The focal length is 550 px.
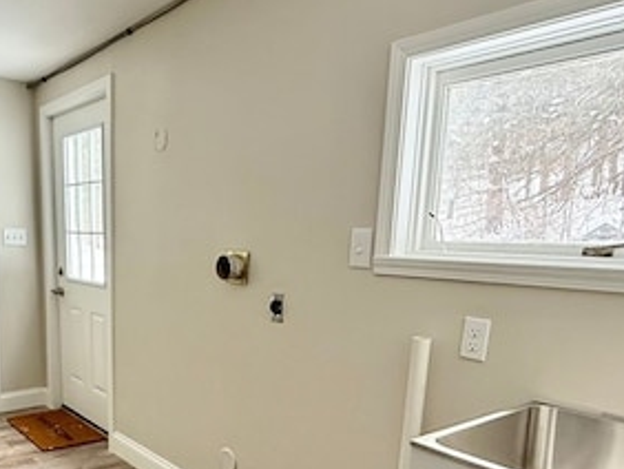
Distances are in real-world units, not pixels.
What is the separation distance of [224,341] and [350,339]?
2.30ft

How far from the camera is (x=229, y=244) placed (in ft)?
7.87

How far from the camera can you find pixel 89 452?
305 cm

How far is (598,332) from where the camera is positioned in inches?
58.8

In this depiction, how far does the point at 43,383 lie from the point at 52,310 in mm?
606

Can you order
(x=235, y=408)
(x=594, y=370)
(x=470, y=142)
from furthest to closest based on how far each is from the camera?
(x=235, y=408) > (x=470, y=142) > (x=594, y=370)

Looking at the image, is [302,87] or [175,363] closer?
[302,87]

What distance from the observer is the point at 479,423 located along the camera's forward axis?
1388 mm

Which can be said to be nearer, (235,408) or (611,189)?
(611,189)

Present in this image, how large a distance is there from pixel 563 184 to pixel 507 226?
0.17 meters

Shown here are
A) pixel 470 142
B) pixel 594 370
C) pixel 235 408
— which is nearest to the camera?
pixel 594 370

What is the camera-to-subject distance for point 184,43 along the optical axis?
2.67 meters

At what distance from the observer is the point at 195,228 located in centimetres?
257

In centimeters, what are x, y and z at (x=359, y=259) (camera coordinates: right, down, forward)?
(14, 10, 194)

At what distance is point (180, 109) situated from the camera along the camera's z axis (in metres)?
2.68

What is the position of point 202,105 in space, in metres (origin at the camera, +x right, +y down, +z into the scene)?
(-0.51, -0.55, 2.56)

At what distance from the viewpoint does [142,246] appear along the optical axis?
289 cm

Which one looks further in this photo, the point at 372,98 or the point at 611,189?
the point at 372,98

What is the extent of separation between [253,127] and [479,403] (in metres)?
1.34

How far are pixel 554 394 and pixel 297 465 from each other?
39.3 inches

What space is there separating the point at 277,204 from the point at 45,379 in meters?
2.85

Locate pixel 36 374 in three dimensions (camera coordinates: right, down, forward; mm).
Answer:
(-2140, 1076, 3875)

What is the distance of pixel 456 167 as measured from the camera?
6.28ft
